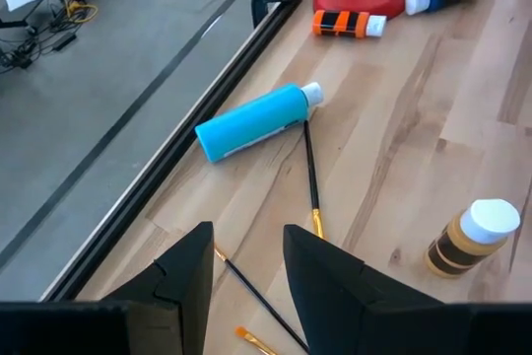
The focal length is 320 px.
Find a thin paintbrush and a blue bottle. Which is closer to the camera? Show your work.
Thin paintbrush: pixel (232, 267), depth ≈ 33.2 cm
Blue bottle: pixel (261, 118), depth ≈ 38.2 cm
Compare the depths: 33.2 < 38.2
Closer: thin paintbrush
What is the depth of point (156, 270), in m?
0.07
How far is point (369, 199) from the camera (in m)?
0.34
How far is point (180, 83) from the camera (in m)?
1.82
